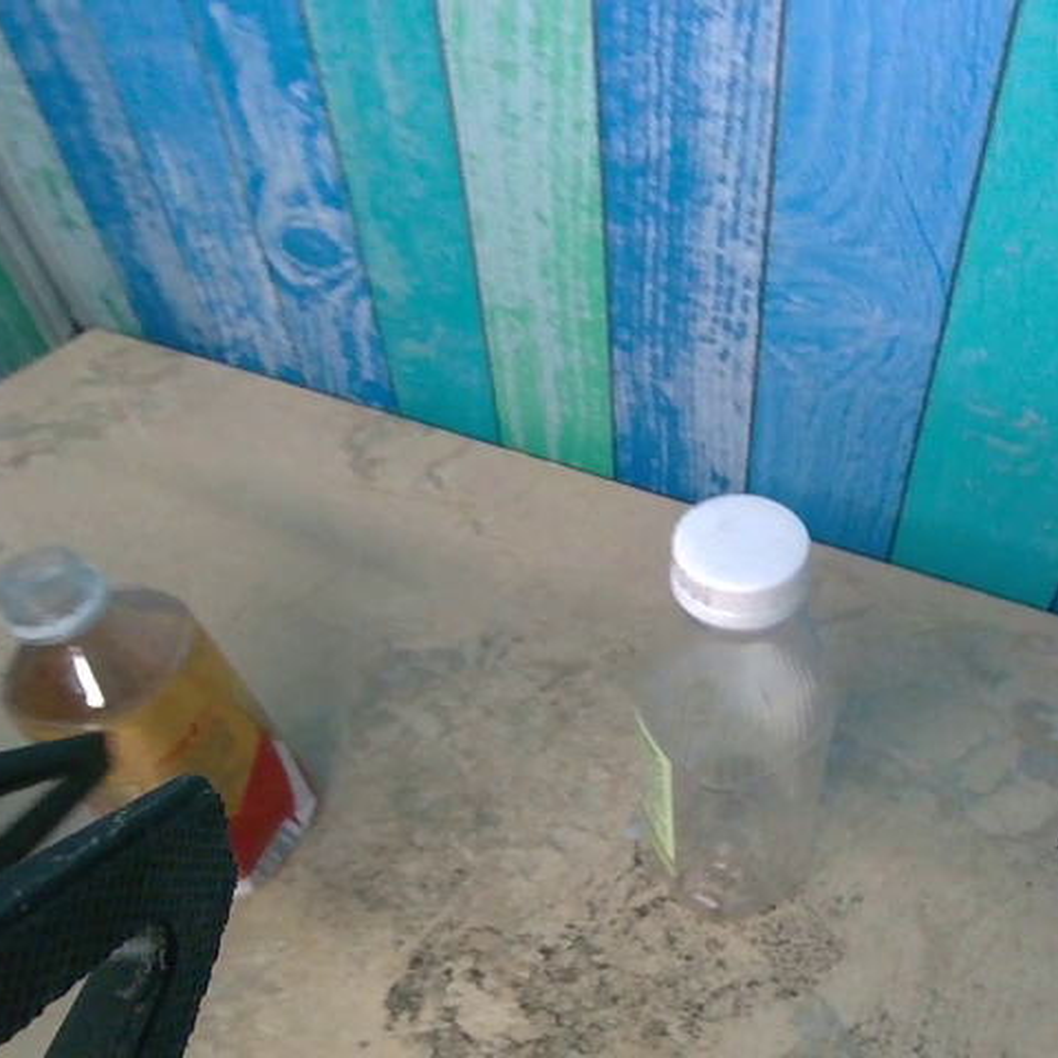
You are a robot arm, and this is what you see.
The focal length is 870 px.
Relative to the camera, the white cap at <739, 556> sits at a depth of 243 millimeters.
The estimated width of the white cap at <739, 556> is 38 millimeters.
